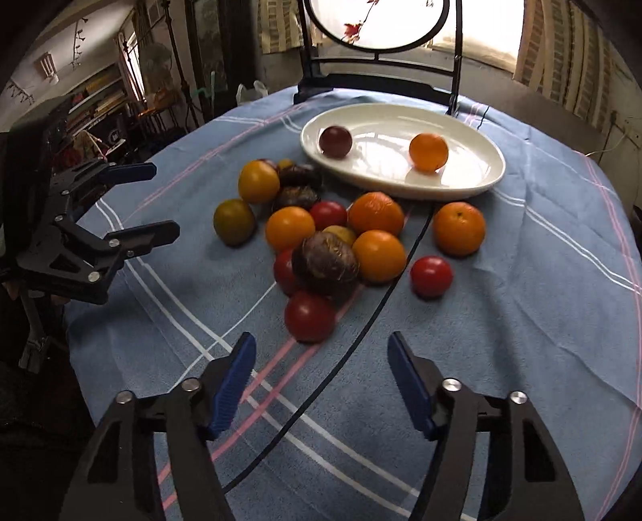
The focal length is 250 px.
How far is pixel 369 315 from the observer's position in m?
0.159

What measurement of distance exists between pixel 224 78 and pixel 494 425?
74.30 inches

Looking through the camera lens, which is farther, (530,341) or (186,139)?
(186,139)

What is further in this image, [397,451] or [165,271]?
[165,271]

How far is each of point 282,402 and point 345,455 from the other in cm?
4.6

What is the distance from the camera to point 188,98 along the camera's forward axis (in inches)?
59.55

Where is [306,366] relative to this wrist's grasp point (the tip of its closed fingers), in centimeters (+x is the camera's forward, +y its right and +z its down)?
(0.9, -1.1, 1.9)

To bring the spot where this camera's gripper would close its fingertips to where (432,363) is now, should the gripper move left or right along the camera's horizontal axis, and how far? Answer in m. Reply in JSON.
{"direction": "right", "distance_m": 0.042}

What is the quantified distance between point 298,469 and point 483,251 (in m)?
0.202

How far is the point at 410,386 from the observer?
8.2cm

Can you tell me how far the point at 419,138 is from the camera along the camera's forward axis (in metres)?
0.220

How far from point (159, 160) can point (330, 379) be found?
1.580 ft

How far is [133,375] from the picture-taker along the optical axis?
13.0 cm

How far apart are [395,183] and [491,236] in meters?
0.105

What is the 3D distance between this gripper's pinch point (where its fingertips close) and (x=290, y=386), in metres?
0.035

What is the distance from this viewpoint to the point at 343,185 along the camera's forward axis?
9.72 inches

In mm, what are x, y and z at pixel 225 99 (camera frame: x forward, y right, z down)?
(1284, -665, -1184)

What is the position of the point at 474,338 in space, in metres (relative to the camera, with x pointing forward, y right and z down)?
(0.137, 0.100, 0.043)

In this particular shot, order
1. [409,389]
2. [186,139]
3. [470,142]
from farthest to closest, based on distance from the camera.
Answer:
[186,139]
[470,142]
[409,389]

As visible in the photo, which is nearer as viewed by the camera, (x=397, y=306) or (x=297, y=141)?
(x=397, y=306)

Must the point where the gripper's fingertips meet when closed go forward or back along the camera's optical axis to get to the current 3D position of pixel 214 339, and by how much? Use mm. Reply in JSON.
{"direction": "forward", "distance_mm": 22}

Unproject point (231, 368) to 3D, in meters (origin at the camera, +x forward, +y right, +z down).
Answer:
(0.084, -0.034, 0.036)

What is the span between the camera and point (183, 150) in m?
0.370

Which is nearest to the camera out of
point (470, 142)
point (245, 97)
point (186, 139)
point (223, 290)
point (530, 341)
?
point (530, 341)

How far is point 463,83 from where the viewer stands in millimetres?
705

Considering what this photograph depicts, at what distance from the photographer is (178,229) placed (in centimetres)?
14.6
